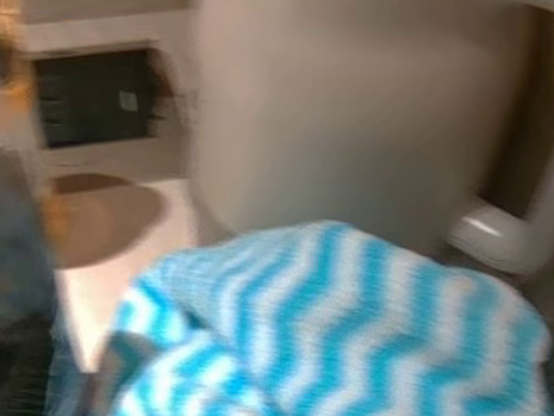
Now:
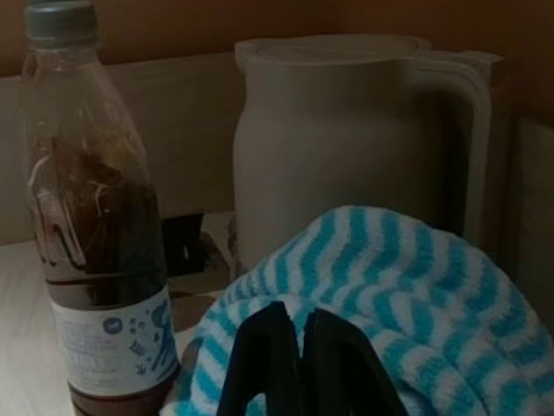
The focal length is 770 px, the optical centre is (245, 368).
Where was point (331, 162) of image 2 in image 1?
[348, 104]
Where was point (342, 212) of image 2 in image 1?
[353, 244]
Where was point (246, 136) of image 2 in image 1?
[216, 21]
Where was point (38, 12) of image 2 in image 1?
out of view
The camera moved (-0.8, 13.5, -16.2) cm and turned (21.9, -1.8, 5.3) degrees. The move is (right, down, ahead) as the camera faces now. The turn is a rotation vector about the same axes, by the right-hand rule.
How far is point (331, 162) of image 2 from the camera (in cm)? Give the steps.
Match in image 1: (348, 104)
Lens distortion: small
Without the rotation = (348, 104) rotated by (-21.9, 1.8, -5.3) degrees = (356, 398)
Parallax in y = 398 - 162 = 236 px
Pixels from centre = 398 - 368 = 30 px
Depth = (focal length * move down - pixels from centre * move ahead) / parallax = (770 * 13.5 - 30 * (-16.2)) / 236 = (10395 - (-486)) / 236 = 10881 / 236 = 46.1 cm
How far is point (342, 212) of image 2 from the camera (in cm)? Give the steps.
Match in image 1: (353, 244)
Lens distortion: small
Without the rotation = (353, 244) rotated by (-21.9, 1.8, -5.3) degrees = (381, 531)
Parallax in y = 531 - 212 = 319 px
Pixels from centre = 531 - 368 = 163 px
Depth = (focal length * move down - pixels from centre * move ahead) / parallax = (770 * 13.5 - 163 * (-16.2)) / 319 = (10395 - (-2640.6)) / 319 = 13035.6 / 319 = 40.9 cm
